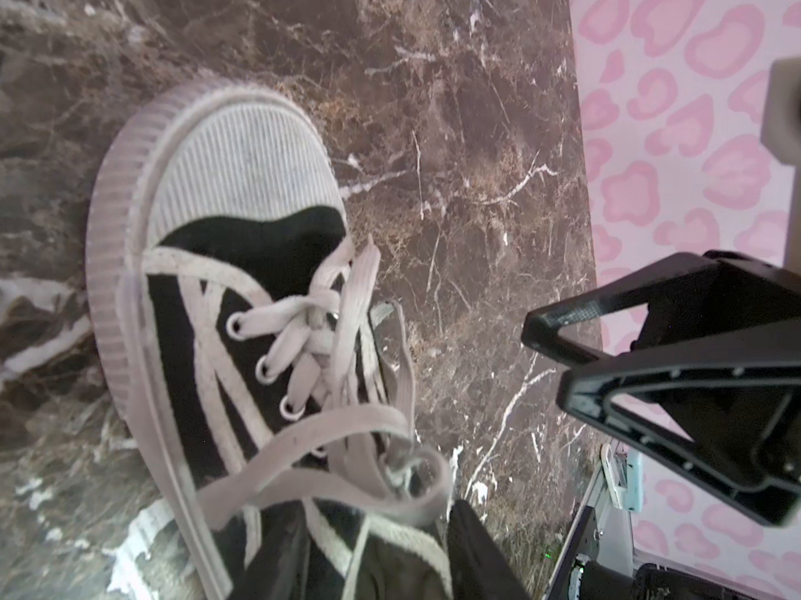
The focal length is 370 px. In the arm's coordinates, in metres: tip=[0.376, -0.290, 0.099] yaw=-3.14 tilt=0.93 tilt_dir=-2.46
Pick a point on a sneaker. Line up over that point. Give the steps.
Sneaker: at (262, 401)
Where the gripper would land: (319, 499)
Offset right in the picture ≈ -0.007 m
Offset up in the picture ≈ 0.025 m
Picture right, in the arm's axes = (cos(yaw), sin(yaw)) = (cos(-3.14), sin(-3.14)) = (-1.000, -0.002)
Picture up, in the arm's axes = (-sin(yaw), cos(yaw)) = (0.002, -1.000)
Move = offset right · picture right + offset up · picture up = -0.007 · (-1.000, -0.002) + 0.025 · (0.002, -1.000) = (0.007, -0.025) m
Target = tip + move = (0.376, -0.290) + (0.007, -0.025) = (0.383, -0.315) m
Length of the move = √(0.007² + (-0.025)²) = 0.026 m
Lined up before moving (within 0.02 m)? 0.026 ≥ 0.02, so no
